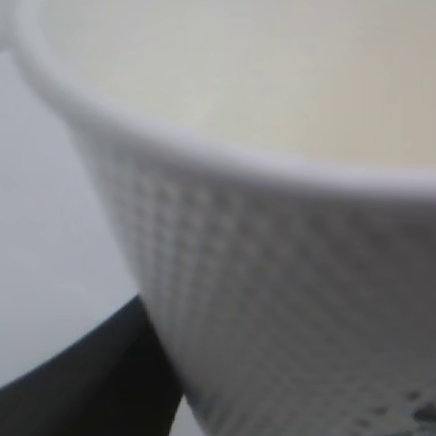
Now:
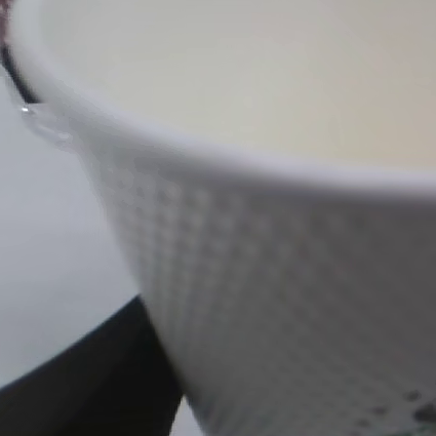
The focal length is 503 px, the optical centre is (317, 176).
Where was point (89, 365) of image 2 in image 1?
on the gripper
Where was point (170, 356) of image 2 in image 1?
on the gripper
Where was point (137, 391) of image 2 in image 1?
on the gripper
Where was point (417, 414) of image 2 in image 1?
on the gripper
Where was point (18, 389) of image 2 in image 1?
on the gripper
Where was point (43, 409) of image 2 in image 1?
on the gripper
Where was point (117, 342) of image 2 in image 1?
on the gripper
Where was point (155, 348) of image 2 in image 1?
on the gripper
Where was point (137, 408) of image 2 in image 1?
on the gripper
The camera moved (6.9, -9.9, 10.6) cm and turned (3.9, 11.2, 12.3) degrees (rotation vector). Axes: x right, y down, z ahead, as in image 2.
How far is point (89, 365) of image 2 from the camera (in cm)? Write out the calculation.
Same point in image 1: it moves with the camera, so can't triangulate
Depth by eye ≈ 8.0 cm
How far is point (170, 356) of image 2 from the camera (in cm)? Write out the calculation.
Same point in image 1: it moves with the camera, so can't triangulate
Depth by eye ≈ 9.4 cm
